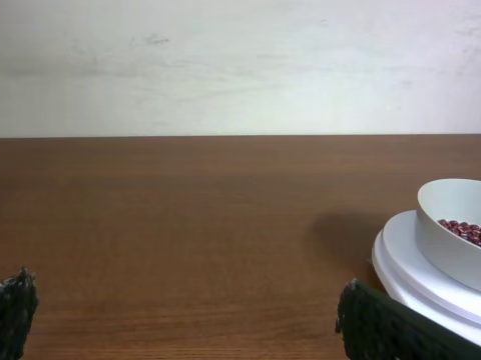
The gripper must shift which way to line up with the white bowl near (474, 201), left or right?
Right.
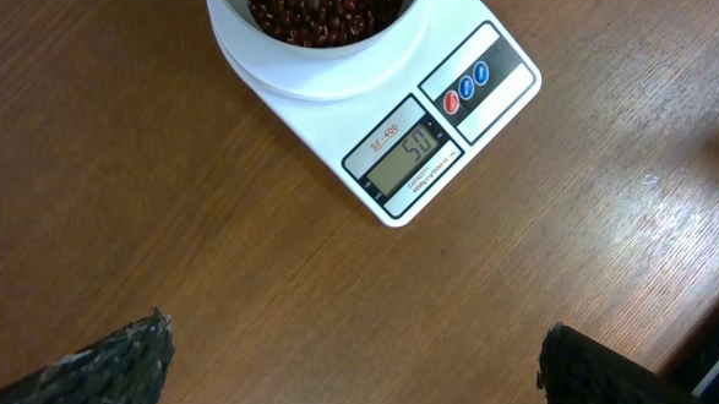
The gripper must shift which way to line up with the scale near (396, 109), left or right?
Right.
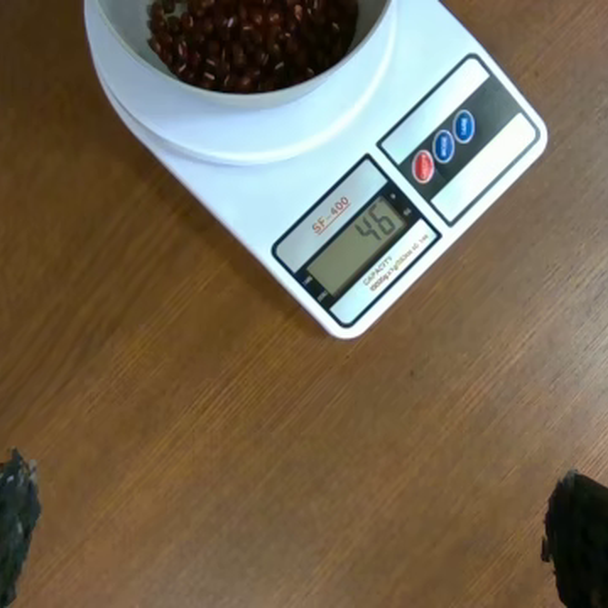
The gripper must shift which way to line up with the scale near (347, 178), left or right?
Right.
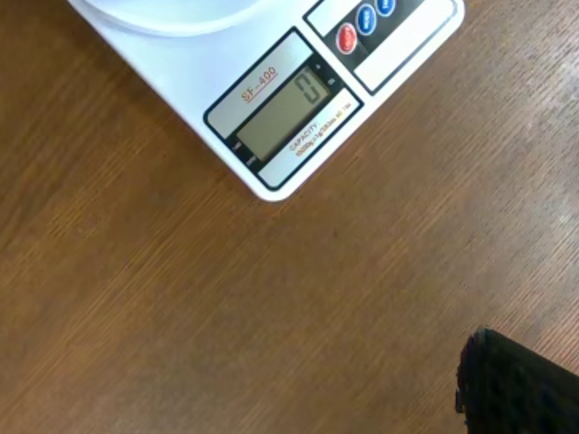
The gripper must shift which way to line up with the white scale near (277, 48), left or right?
Right.
